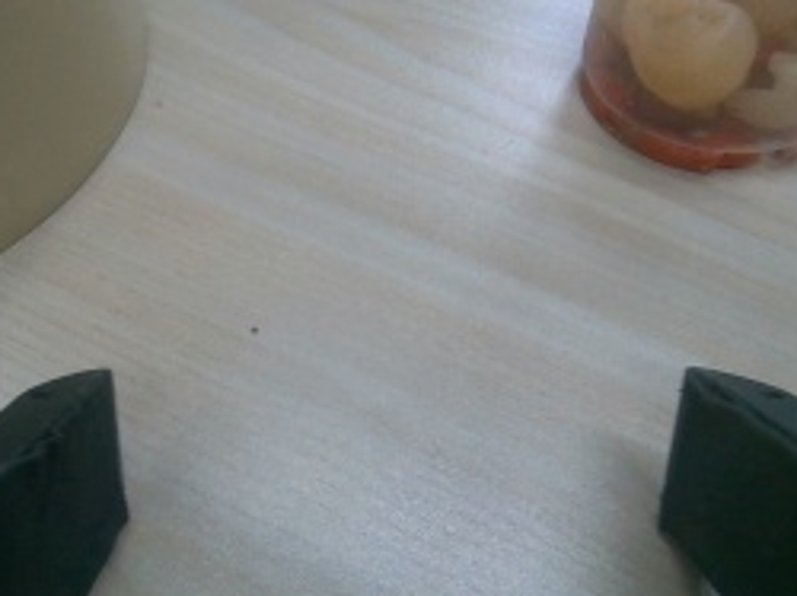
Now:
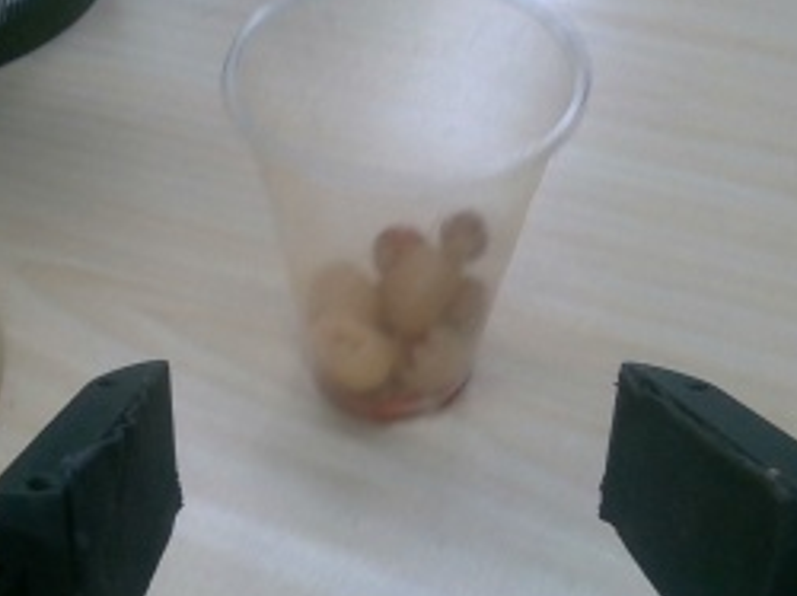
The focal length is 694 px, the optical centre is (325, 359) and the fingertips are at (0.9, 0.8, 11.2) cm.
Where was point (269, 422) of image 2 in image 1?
[529, 156]
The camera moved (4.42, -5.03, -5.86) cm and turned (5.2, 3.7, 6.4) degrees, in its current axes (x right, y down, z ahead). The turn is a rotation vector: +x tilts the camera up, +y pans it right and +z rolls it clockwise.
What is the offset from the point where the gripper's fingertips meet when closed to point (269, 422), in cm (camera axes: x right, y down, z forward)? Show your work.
Same point in image 1: (529, 156)
Lens distortion: small
Without the rotation = (529, 156) rotated by (-5.2, -3.7, -6.4) degrees = (458, 207)
Parallax in y = 207 - 422 = -215 px
Pixels from centre = 207 - 359 = -152 px
Depth = (focal length · move down - pixels from centre · move ahead) / parallax = (694 · (-5.03) - (-152) · (-5.86)) / (-215) = (-3490.82 - 890.72) / (-215) = -4381.54 / (-215) = 20.4 cm
Right of the camera = (x - centre x) · depth / focal length = (269 - 325) · 20.4 / 694 = -1.6 cm
Down from the camera = (y - centre y) · depth / focal length = (422 - 359) · 20.4 / 694 = 1.9 cm
From the fingertips = (right, down, depth) - fingertips = (-1.6, 1.9, 20.4) - (0.9, 0.8, 11.2) = (-2.5, 1.1, 9.2) cm
If I closed now, would that point be between the fingertips? no
